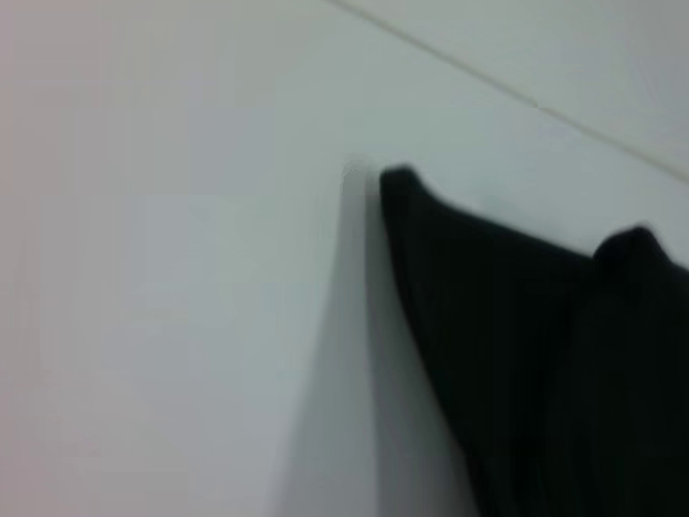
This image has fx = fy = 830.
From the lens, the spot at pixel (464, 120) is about 32.8 cm away.
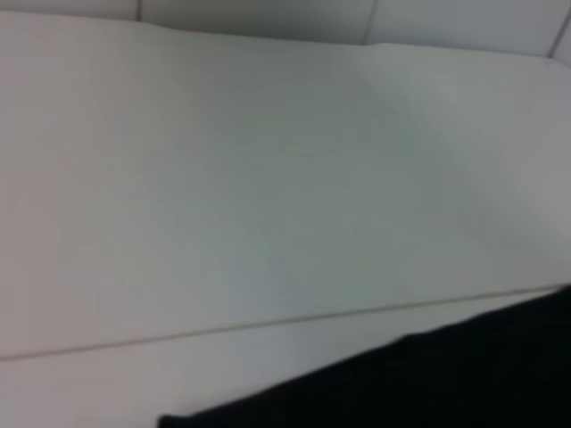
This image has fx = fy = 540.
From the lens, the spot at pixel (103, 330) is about 31.5 cm away.
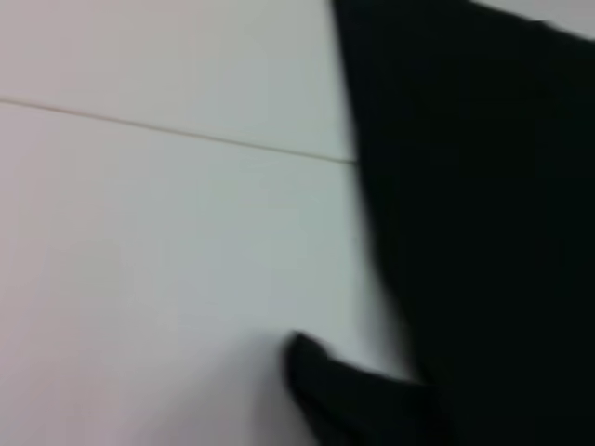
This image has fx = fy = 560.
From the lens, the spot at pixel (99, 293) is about 26.8 cm away.
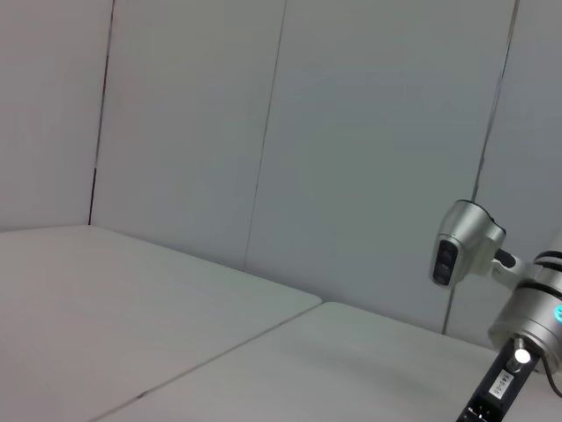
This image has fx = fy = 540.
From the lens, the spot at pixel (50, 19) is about 102.5 cm away.
